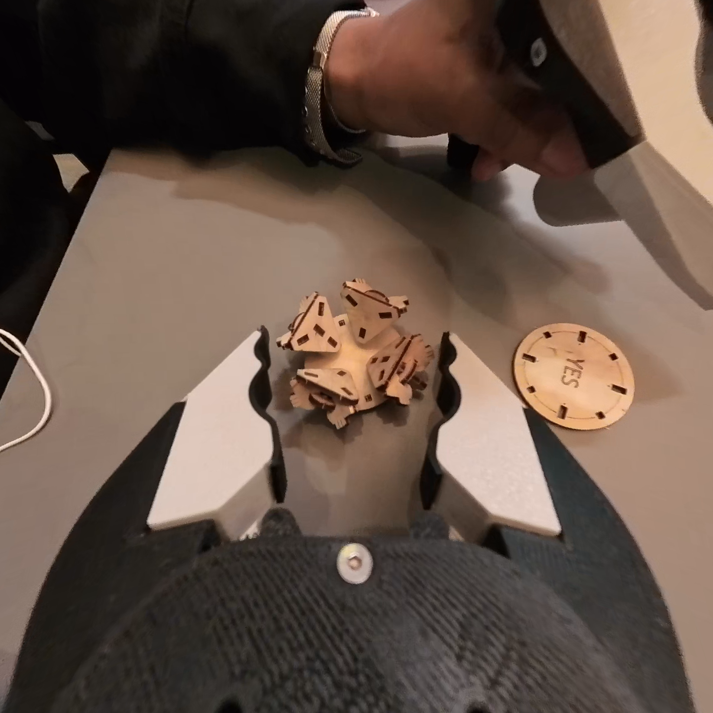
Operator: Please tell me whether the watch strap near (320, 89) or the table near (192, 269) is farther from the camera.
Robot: the table
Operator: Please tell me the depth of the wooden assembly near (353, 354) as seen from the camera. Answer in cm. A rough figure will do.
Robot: 14 centimetres
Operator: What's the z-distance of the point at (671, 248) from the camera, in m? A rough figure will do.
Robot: 0.09 metres
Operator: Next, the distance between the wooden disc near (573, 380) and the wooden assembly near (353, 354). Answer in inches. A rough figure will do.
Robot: 4 inches
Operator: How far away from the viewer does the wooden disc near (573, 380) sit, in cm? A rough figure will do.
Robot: 15 centimetres
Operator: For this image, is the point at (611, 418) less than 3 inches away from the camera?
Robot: no
